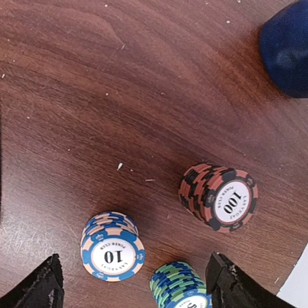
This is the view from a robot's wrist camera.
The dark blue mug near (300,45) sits 17.6 centimeters from the gripper's fingertips.
